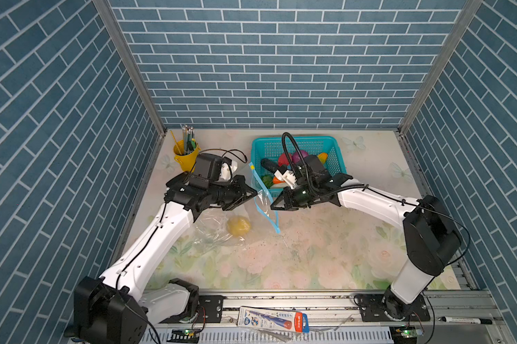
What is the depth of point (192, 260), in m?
0.847
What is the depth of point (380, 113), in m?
1.211
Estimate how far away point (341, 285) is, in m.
0.800
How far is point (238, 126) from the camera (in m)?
1.271
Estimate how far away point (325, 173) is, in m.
0.709
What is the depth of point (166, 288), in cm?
61.5
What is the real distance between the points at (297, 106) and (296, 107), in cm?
1.2
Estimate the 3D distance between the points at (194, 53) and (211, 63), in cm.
7.0
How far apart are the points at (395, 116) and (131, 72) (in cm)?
117.5
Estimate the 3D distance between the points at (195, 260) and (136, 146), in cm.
53.8
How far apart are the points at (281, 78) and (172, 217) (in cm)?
73.5
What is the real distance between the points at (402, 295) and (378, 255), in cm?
23.0
